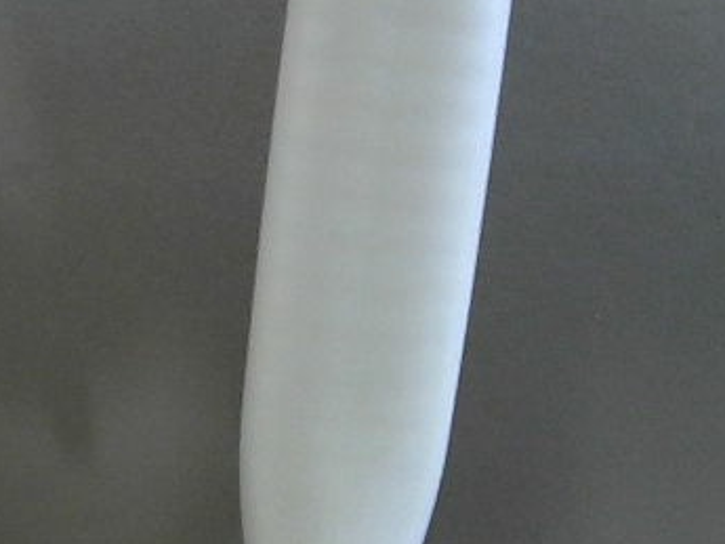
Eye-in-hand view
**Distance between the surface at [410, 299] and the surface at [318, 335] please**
1.9 cm

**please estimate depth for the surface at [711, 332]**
23.9 cm

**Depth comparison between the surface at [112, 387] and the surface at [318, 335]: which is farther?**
The surface at [112, 387]

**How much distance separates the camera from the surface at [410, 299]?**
18.6 cm

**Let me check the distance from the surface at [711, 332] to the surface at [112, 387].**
14.4 cm

